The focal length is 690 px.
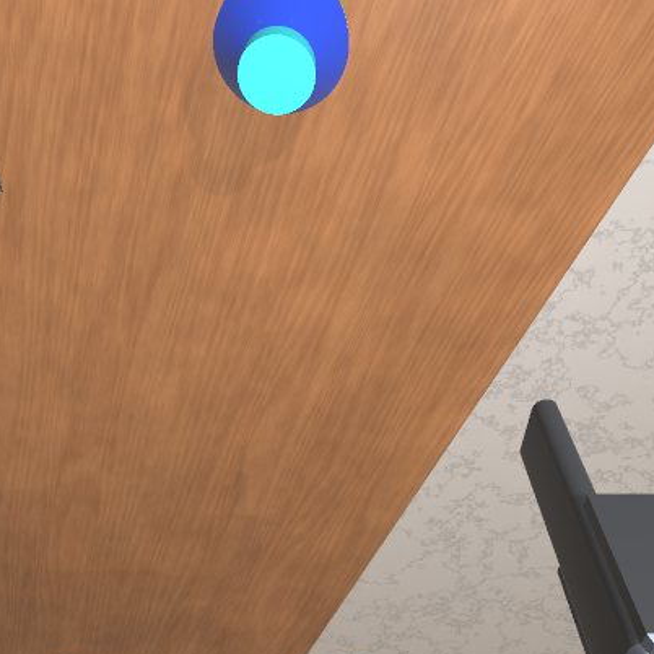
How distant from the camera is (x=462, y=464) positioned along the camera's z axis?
173.8 centimetres

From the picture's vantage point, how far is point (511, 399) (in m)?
1.606

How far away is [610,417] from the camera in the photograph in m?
1.643

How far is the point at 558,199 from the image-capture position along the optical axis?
44.6 cm

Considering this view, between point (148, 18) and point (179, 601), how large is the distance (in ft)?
1.908

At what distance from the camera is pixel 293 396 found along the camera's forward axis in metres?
0.546

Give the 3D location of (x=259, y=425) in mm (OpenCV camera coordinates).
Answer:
(-56, 82, 565)

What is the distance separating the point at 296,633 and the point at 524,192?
21.93 inches

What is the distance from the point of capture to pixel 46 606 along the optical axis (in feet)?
2.390

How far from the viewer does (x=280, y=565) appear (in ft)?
2.243

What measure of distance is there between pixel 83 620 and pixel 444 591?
154.4 cm

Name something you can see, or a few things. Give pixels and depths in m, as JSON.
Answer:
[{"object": "bottle", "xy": [283, 28], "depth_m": 0.265}]

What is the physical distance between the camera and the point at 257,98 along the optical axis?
0.270 metres

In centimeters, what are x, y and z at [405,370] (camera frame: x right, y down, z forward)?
(6.0, 3.3, 53.1)

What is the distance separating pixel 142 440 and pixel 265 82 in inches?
15.21
